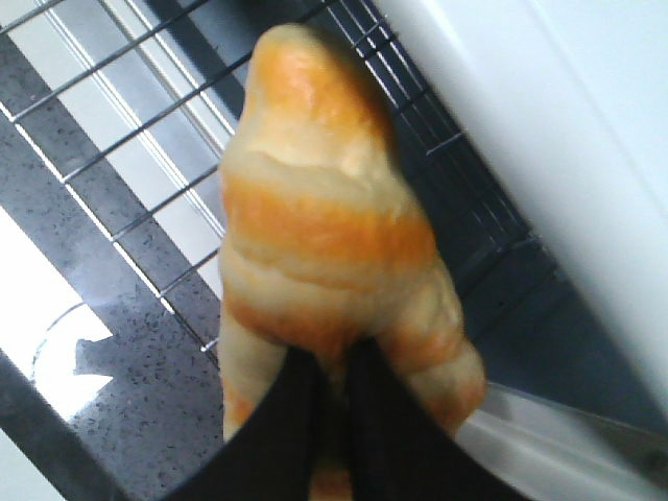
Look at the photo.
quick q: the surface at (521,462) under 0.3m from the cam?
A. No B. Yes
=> B
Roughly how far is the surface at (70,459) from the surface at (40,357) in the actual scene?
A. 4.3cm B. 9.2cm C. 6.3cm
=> A
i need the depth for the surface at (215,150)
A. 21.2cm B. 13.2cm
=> A
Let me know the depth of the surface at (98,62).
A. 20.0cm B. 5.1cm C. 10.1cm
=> A
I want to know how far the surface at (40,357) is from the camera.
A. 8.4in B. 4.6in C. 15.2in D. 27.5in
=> A
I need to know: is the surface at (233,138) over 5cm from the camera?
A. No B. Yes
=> B
